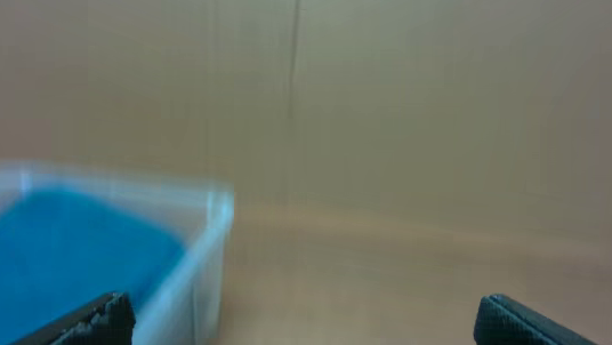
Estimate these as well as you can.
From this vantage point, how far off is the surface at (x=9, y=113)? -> 69.1cm
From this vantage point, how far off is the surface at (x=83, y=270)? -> 29.6cm
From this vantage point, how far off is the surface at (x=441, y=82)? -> 58.5cm
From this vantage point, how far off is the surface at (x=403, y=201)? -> 65.0cm
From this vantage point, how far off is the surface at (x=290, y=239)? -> 55.9cm
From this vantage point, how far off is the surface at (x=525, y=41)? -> 55.5cm
